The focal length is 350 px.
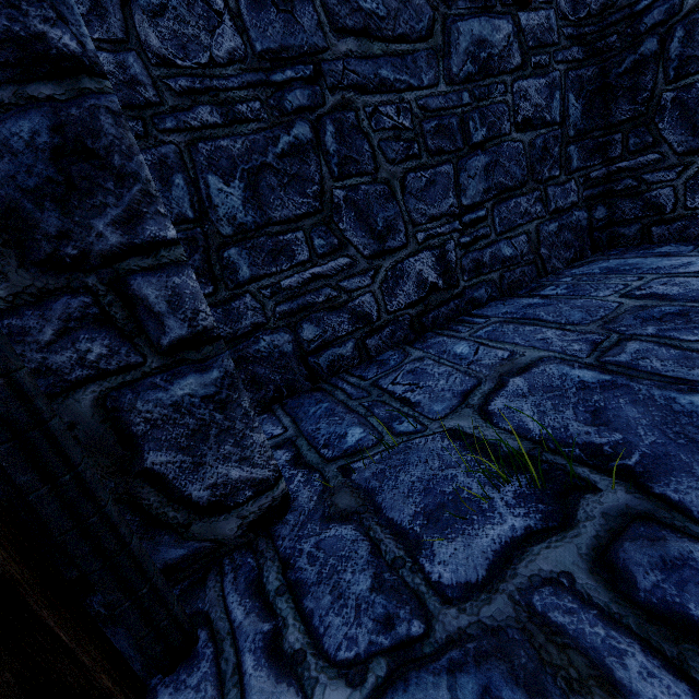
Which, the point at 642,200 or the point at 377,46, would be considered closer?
the point at 377,46

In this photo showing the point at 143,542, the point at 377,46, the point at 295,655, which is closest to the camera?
the point at 295,655

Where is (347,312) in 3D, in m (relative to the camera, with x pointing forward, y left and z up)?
(3.73, 0.02, 0.39)

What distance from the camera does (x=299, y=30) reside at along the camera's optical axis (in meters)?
3.04

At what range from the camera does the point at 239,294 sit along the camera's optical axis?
323 centimetres

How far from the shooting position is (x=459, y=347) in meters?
3.55

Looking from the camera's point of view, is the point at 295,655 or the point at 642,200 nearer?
the point at 295,655

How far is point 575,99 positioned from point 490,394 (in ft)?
14.7

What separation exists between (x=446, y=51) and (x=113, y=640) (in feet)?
17.0

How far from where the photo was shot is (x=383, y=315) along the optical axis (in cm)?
393

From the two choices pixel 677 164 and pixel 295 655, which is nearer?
pixel 295 655

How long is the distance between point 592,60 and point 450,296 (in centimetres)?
357

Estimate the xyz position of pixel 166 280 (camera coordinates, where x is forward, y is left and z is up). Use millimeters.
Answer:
(1566, 820, 311)

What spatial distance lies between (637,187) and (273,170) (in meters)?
4.92

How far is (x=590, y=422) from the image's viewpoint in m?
2.05

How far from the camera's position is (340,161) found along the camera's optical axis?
3404mm

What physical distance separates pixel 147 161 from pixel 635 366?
154 inches

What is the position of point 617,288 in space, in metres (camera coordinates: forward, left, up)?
(3.77, -2.89, 0.65)

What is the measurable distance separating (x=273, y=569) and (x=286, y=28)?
160 inches

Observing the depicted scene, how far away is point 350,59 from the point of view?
327 cm

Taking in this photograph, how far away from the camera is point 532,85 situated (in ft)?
13.8

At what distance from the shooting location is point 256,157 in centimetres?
308

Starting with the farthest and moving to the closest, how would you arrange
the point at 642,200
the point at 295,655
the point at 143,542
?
the point at 642,200 → the point at 143,542 → the point at 295,655
